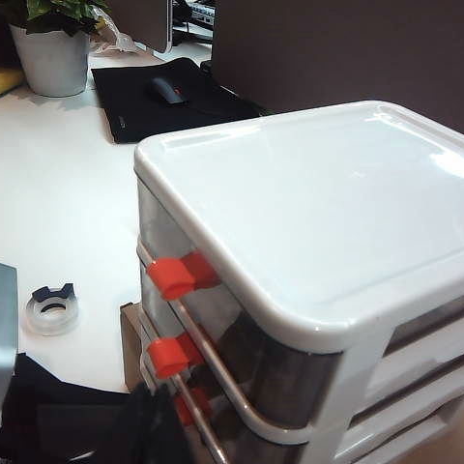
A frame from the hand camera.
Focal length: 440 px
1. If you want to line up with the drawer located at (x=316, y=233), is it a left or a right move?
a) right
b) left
a)
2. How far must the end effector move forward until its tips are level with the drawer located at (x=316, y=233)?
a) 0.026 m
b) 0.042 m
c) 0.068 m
c)
